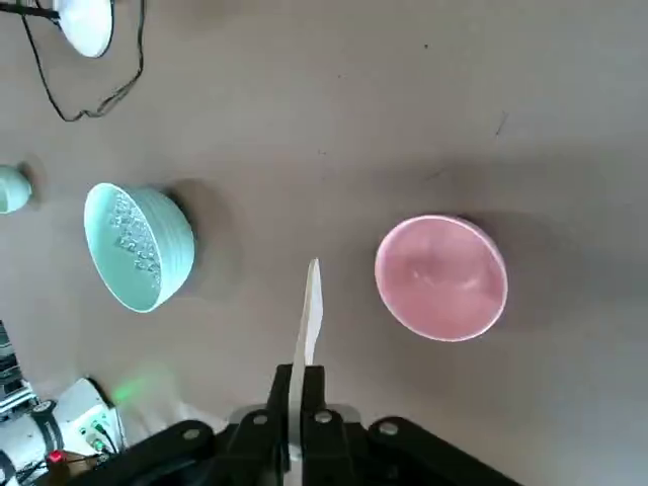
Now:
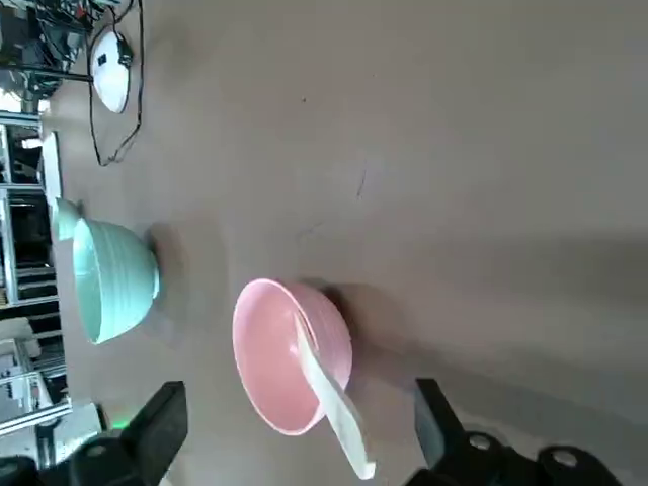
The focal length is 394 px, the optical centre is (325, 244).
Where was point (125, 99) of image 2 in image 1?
[108, 40]
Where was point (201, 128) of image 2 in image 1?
[262, 74]
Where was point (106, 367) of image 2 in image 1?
[101, 339]
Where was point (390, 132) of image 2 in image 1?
[542, 78]
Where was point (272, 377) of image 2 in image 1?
[414, 302]
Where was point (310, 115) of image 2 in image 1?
[437, 62]
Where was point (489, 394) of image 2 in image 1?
[636, 279]
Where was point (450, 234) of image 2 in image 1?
[605, 163]
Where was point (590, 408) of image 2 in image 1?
out of view
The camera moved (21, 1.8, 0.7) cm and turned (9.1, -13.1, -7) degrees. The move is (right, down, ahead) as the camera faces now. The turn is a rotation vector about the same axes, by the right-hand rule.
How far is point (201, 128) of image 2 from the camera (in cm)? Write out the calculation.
In image 1: (262, 74)
Lens distortion: small
Corrected for the turn = (262, 74) rotated by (-9.1, 13.1, 7) degrees = (370, 144)
Parallax in x = 370 − 201 = 169 px
Pixels from centre = 370 − 325 = 45 px
Depth = (focal length × move right − pixels from centre × move ahead) ÷ parallax = (394 × 21 − 45 × 0.7) ÷ 169 = (8274 − 31.5) ÷ 169 = 8242.5 ÷ 169 = 48.8 cm
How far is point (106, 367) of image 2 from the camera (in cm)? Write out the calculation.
In image 1: (101, 339)
Lens distortion: small
Corrected for the turn = (101, 339) rotated by (-9.1, 13.1, 7) degrees = (189, 373)
Parallax in x = 189 − 106 = 83 px
Pixels from centre = 189 − 325 = -136 px
Depth = (focal length × move right − pixels from centre × move ahead) ÷ parallax = (394 × 21 − (-136) × 0.7) ÷ 83 = (8274 − (-95.2)) ÷ 83 = 8369.2 ÷ 83 = 100.8 cm
